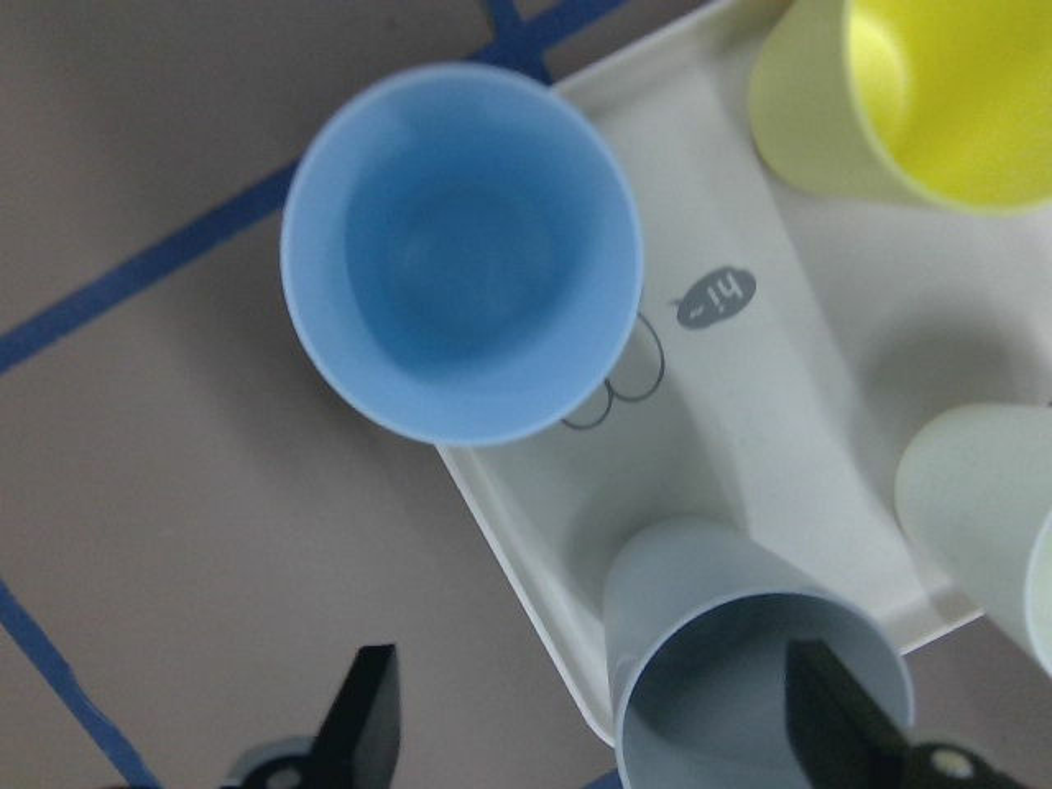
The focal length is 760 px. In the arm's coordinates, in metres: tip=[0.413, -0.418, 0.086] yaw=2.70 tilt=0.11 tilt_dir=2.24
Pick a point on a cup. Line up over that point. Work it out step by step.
Cup: pixel (462, 242)
Going straight down, the gripper lands at: (538, 518)
Gap right in the picture ≈ -0.022 m
Gap up in the picture ≈ 0.093 m
Picture right, in the arm's axes = (cos(yaw), sin(yaw)) = (cos(2.70), sin(2.70)) = (-0.904, 0.427)
Picture up, in the arm's axes = (-sin(yaw), cos(yaw)) = (-0.427, -0.904)
Move = gap right × picture right + gap up × picture up = -0.022 × (-0.904, 0.427) + 0.093 × (-0.427, -0.904) = (-0.020, -0.093) m
New position = tip + move = (0.413, -0.418) + (-0.020, -0.093) = (0.393, -0.511) m
Distance to move = √((-0.020)² + (-0.093)²) = 0.095 m
Lined up before moving (within 0.02 m)? 0.095 ≥ 0.02, so no
